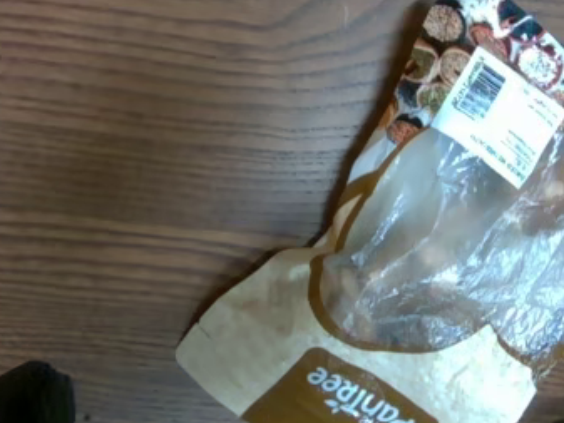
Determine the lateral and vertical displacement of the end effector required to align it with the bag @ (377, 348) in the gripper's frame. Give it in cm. It's 2.2 cm right and 7.9 cm down in the gripper's frame.
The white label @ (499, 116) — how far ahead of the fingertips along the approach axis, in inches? About 5.5 in.
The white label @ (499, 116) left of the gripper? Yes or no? No.
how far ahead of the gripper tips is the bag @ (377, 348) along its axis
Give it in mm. That'd be 102 mm.
